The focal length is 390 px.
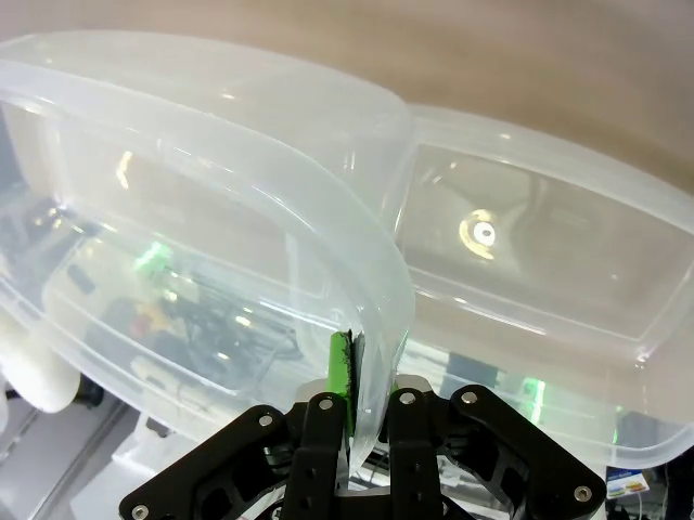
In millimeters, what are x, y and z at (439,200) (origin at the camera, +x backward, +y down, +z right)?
(-279, -48, 67)

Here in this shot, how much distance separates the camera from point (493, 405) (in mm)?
102

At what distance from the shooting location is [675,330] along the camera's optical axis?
0.25 meters

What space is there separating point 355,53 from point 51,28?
1.263ft

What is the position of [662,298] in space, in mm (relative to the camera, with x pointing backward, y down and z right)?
(-242, 25, 251)

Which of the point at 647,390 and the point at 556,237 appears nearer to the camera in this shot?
the point at 556,237

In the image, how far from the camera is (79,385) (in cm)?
51.2

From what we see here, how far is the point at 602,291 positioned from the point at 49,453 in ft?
12.03

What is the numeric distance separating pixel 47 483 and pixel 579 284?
3.69 m

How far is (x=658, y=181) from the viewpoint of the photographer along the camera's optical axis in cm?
19.7

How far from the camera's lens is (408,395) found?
0.11 meters

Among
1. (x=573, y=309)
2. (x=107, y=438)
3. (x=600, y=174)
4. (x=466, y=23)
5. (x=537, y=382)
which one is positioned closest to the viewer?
(x=466, y=23)

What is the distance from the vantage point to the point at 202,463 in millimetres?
86

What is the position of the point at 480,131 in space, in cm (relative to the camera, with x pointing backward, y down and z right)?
(-23.4, -8.8, 8.6)

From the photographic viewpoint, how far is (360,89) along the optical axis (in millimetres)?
246

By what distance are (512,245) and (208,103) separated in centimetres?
24.6

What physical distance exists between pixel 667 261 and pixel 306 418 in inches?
11.08

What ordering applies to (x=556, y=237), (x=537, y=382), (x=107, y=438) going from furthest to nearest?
(x=107, y=438), (x=537, y=382), (x=556, y=237)

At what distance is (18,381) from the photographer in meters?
0.44

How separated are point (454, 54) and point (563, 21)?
0.235 ft

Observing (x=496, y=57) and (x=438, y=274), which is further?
(x=438, y=274)

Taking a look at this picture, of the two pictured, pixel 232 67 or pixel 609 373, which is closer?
pixel 232 67

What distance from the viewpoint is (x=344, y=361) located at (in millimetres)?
128
